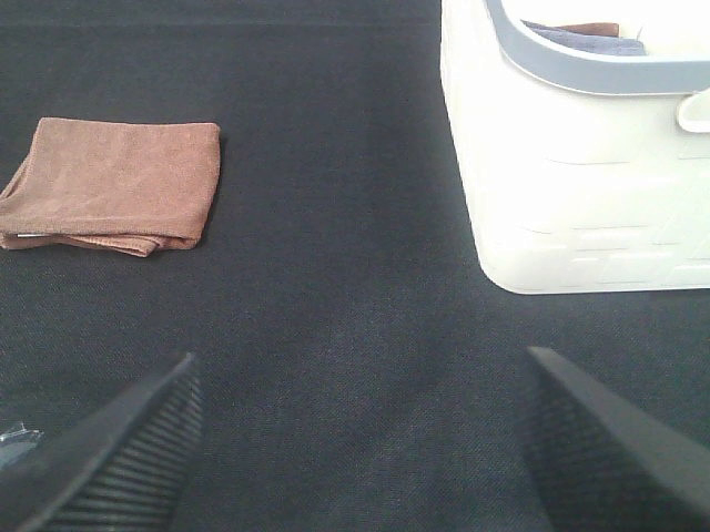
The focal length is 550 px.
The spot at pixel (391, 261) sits 0.444 meters from the camera.
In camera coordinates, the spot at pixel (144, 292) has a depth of 0.431 meters.
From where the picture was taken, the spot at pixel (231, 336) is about 0.405 meters away.
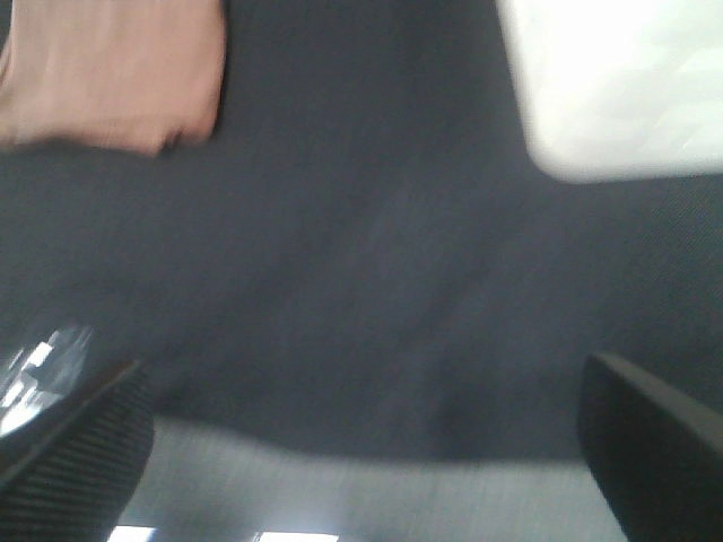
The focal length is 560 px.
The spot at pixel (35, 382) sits 0.363 meters from the camera.
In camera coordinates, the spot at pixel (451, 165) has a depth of 0.378 meters.
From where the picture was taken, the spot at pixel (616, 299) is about 0.339 meters away.
